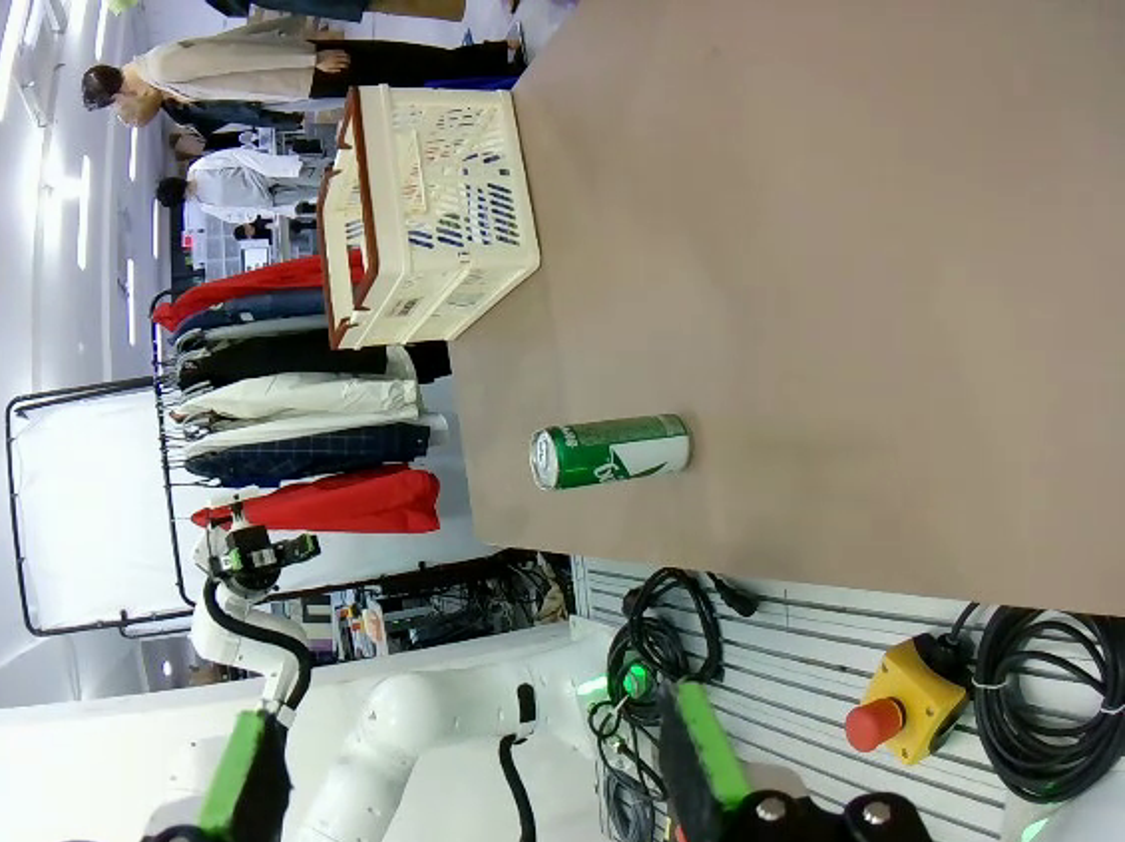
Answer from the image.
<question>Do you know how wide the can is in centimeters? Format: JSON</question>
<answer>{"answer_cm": 5.0}</answer>
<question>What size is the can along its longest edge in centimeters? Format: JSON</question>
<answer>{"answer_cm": 13.9}</answer>
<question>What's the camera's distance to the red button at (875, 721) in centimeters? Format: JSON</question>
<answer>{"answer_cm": 47.5}</answer>
